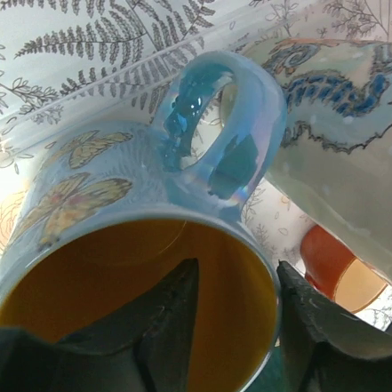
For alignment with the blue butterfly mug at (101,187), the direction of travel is left.
